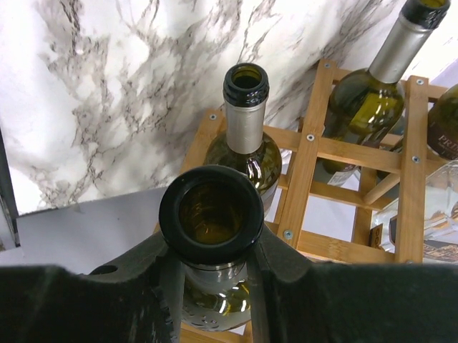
Query: A crop window starts centred on the image; to move it farther from the dark labelled bottle seen at column 366, row 101, should it slide right or left?
Result: Left
Query: What sign is the dark labelled bottle seen at column 366, row 101's horizontal offset from centre if leftward counts as positive, positive or negative?
Result: Negative
